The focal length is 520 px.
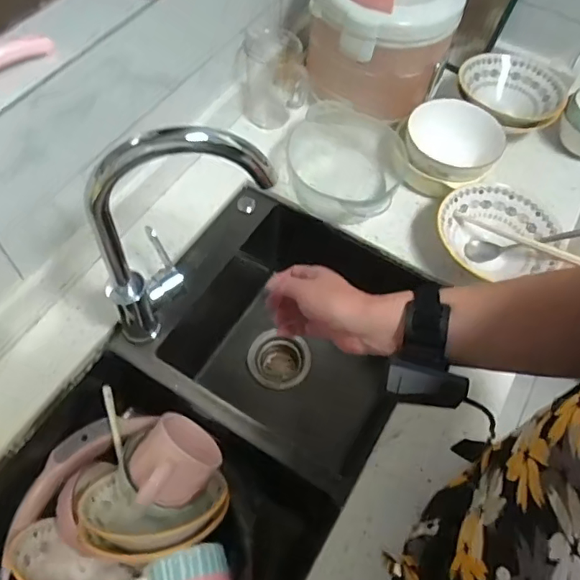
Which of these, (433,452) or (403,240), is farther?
(403,240)

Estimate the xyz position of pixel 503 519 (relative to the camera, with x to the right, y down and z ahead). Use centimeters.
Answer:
(14.0, 15.0, 34.6)

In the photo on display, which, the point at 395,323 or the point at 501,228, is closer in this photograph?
the point at 395,323

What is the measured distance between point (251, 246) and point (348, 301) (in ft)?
1.72

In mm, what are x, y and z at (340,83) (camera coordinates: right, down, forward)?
(83, -344, 860)

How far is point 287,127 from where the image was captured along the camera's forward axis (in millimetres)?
905

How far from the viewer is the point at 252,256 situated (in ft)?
3.25

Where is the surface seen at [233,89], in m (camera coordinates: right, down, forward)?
(-0.098, -0.350, 0.902)

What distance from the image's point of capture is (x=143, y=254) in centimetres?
77.5

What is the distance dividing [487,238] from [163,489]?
22.08 inches

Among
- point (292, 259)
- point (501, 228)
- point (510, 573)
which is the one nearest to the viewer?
point (510, 573)

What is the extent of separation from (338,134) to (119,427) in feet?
1.82

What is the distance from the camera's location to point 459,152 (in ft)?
2.95

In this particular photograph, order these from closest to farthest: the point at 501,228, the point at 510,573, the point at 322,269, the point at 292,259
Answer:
the point at 510,573
the point at 322,269
the point at 501,228
the point at 292,259

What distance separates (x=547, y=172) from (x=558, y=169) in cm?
3.2

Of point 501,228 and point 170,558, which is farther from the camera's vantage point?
point 501,228

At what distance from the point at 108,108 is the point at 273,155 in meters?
0.30

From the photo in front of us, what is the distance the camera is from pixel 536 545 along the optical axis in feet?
1.01

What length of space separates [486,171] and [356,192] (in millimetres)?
205

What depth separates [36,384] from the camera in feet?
2.20

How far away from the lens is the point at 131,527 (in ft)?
2.15

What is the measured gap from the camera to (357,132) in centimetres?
83.5

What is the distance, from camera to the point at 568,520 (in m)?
0.28
